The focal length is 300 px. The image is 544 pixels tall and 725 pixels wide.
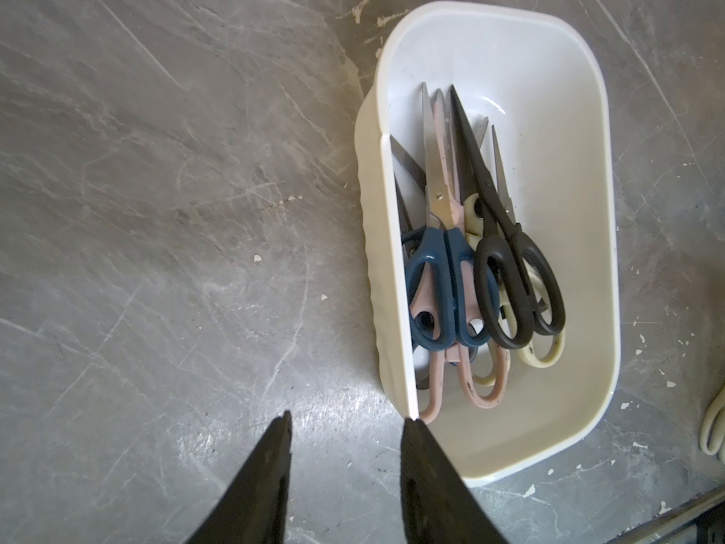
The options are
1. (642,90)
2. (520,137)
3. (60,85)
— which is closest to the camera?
(60,85)

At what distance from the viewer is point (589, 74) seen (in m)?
0.195

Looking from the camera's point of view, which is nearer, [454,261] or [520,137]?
[454,261]

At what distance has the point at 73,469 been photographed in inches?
6.12

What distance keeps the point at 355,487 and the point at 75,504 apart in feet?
0.539

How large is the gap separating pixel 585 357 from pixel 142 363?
284 millimetres

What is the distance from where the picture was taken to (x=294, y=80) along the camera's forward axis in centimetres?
18.8

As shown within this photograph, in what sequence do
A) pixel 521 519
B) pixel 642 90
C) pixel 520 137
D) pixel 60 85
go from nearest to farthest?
1. pixel 60 85
2. pixel 520 137
3. pixel 521 519
4. pixel 642 90

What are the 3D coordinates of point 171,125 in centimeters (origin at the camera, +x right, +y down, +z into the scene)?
(-10.9, -7.8, 16.4)

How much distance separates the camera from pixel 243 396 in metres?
0.187

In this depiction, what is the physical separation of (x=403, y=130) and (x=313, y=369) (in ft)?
0.550

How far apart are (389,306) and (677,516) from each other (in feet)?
1.524

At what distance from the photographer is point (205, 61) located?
16.8cm

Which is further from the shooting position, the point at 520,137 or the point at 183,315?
the point at 520,137

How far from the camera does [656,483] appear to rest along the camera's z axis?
14.07 inches

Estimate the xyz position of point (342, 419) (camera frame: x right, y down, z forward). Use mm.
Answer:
(-15, 96, 213)

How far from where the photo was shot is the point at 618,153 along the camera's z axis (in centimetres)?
30.9

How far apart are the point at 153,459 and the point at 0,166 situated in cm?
16.5

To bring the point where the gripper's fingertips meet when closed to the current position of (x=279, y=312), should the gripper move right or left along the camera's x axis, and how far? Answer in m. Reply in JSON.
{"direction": "left", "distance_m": 0.047}

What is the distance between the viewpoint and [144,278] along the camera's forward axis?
0.535ft

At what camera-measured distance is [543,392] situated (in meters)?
0.217

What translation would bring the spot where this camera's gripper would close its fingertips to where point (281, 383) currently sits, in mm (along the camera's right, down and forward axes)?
(-47, 20, 99)

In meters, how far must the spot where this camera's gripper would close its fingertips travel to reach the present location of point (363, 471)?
0.152

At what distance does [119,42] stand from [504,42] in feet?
0.713

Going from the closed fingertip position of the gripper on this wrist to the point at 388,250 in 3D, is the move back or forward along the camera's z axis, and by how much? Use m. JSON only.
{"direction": "forward", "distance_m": 0.058}

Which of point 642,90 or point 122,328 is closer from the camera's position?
point 122,328

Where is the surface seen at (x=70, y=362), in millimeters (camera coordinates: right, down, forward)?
(-156, 45, 152)
